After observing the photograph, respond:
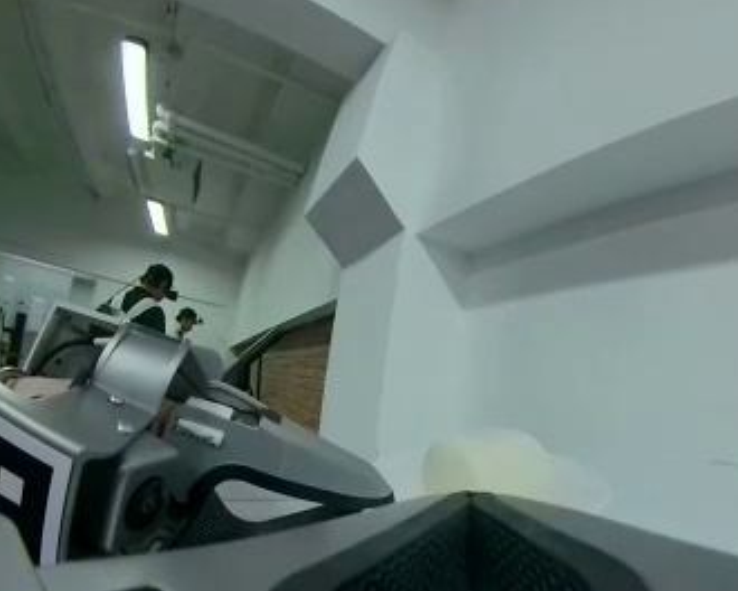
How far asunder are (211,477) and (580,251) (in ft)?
2.146

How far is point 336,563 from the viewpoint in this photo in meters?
0.066

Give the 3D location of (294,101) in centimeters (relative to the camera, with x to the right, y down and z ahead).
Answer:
(-69.7, -161.9, 281.2)

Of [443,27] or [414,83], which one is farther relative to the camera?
[443,27]

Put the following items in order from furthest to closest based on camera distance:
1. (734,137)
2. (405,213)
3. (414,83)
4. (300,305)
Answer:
(300,305) > (414,83) > (405,213) > (734,137)

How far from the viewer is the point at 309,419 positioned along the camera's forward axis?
1.870m

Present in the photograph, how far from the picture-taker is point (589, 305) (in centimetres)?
51.6

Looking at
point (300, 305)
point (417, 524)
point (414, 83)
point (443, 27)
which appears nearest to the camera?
point (417, 524)

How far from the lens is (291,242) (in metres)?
2.663

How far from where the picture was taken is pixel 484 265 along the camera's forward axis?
0.812 m

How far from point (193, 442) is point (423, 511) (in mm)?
99

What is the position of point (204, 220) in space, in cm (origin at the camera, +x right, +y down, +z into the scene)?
(-246.5, -111.3, 513.5)

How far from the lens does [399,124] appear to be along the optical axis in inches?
34.47

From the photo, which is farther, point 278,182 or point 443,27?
point 278,182

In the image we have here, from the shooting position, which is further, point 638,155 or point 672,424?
point 638,155

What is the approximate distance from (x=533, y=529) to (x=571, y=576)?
20 mm

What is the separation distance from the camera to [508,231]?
2.358 feet

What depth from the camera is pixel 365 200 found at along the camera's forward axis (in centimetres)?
88.1

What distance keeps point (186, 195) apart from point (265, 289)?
2324 millimetres

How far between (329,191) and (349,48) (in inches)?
21.86

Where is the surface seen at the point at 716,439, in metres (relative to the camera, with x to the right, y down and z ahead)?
(0.450, 0.191, 0.265)

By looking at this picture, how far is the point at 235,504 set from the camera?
300 mm

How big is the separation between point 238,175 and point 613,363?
433.1cm
